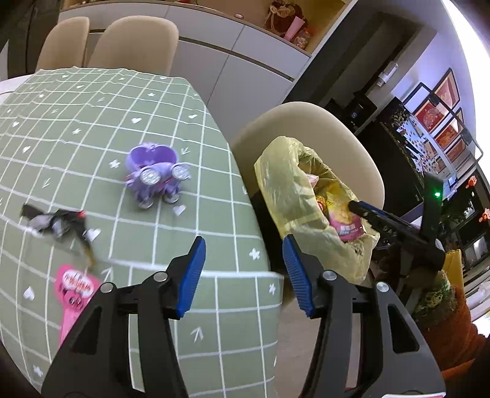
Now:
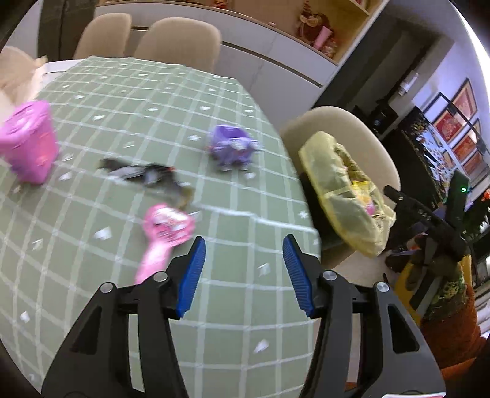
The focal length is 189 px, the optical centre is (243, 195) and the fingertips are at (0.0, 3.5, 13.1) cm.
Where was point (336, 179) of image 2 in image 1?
[300, 204]
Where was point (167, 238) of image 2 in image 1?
[78, 306]
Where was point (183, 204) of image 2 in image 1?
[90, 261]
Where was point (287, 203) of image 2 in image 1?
[233, 241]
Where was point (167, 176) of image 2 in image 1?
[74, 226]
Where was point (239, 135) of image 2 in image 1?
[164, 157]
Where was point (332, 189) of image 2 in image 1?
[294, 217]
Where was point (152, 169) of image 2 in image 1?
[59, 218]
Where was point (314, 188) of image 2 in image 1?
[270, 215]
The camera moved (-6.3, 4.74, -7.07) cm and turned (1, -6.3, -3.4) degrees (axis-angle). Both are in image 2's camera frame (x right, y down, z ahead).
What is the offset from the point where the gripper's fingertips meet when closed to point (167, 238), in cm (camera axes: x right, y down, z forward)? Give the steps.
In image 1: (78, 306)
Lens distortion: too large to triangulate
Estimated depth: about 17.8 cm
Right of the camera: about -7.7 cm
Down from the camera: about 4.4 cm
From the fingertips = (right, down, depth) - fingertips = (-7.7, 4.4, 17.8) - (0.0, 3.5, 13.1) = (-7.7, 0.9, 4.7) cm
Between the fingers? no
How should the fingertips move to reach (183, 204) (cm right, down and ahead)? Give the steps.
In image 1: (90, 261)
Lens distortion: too large to triangulate
Estimated depth: about 21.5 cm
Right of the camera: about -7.0 cm
Down from the camera: about 1.0 cm
From the fingertips = (right, down, depth) - fingertips = (-7.0, 1.0, 21.5) - (0.0, 3.5, 13.1) = (-7.0, -2.5, 8.4) cm
Between the fingers? no
